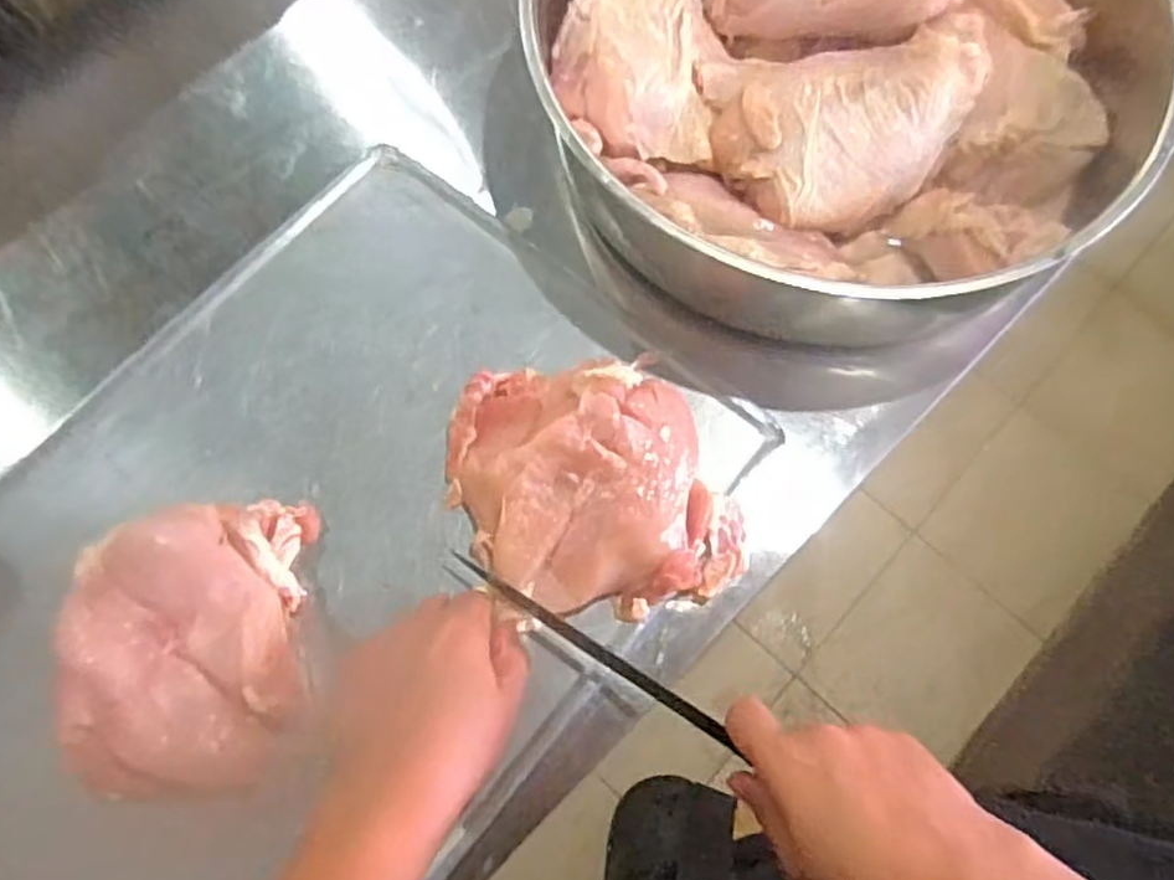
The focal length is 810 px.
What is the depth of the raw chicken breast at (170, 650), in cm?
41.5
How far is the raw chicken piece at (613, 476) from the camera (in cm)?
44.1
